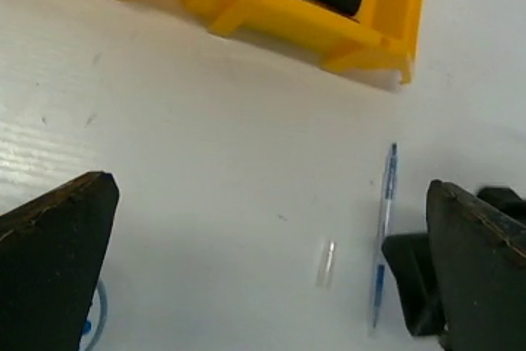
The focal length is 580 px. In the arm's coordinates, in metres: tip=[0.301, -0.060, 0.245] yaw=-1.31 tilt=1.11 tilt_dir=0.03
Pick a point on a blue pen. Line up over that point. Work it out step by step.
Blue pen: pixel (394, 149)
Spot straight below the gripper: (123, 208)
Gap right in the picture ≈ 0.201 m
Gap up in the picture ≈ 0.050 m
Picture right, in the arm's axes = (cos(yaw), sin(yaw)) = (cos(-1.31), sin(-1.31)) = (0.258, -0.966)
Picture up, in the arm's axes = (-sin(yaw), cos(yaw)) = (0.966, 0.258)
Move = gap right × picture right + gap up × picture up = 0.201 × (0.258, -0.966) + 0.050 × (0.966, 0.258) = (0.100, -0.181) m
Target = tip + move = (0.301, -0.060) + (0.100, -0.181) = (0.401, -0.241) m
Distance to move = √(0.100² + (-0.181)²) = 0.207 m
Lined up before the move (within 0.02 m)? 0.207 ≥ 0.02, so no
